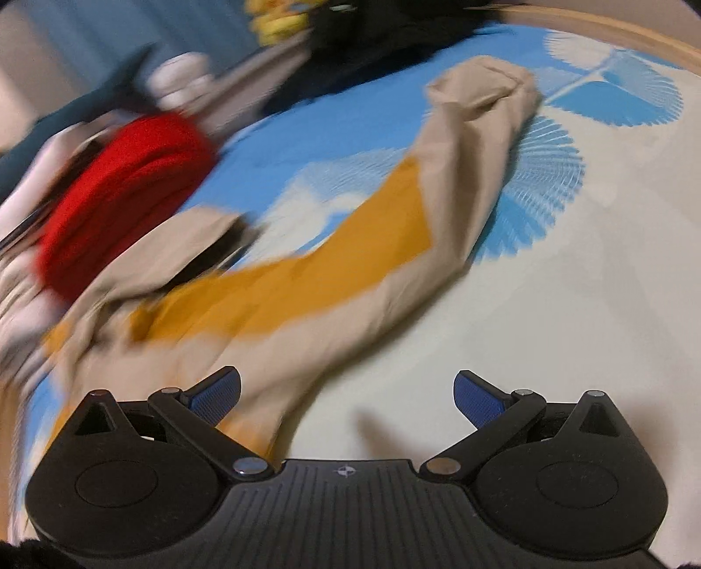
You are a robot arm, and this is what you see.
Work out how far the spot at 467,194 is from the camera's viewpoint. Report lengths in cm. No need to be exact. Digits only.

23

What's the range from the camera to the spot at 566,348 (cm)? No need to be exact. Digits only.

17

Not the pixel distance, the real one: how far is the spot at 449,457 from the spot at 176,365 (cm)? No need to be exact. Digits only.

26

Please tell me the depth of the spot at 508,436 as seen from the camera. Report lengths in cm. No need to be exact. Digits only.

7

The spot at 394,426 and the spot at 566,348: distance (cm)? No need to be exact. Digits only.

12

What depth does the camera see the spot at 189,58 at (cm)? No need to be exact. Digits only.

85

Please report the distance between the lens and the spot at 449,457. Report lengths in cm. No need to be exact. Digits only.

6

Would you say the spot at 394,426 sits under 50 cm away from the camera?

yes

